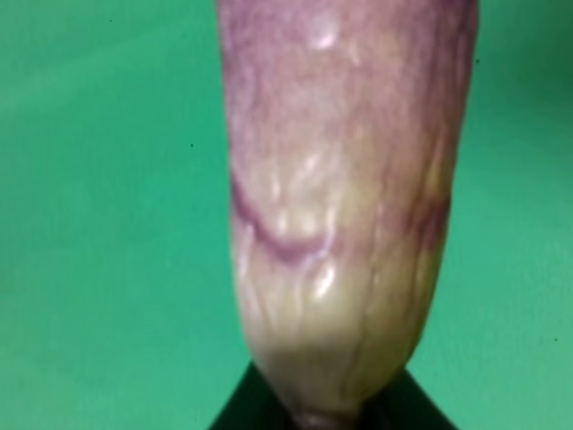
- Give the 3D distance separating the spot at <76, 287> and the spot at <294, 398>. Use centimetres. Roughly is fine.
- Approximately 26 centimeters.
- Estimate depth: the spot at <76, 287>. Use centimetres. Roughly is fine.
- Approximately 33 centimeters.
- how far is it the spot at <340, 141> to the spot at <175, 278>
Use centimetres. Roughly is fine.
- Approximately 24 centimeters.
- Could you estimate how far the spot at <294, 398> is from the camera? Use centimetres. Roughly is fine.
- Approximately 9 centimeters.
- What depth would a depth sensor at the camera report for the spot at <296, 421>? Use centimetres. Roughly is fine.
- Approximately 9 centimeters.
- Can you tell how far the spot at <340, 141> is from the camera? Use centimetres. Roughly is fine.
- Approximately 8 centimeters.
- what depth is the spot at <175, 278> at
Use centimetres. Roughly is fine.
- Approximately 31 centimeters.
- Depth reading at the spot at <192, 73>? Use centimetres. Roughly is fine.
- Approximately 32 centimeters.
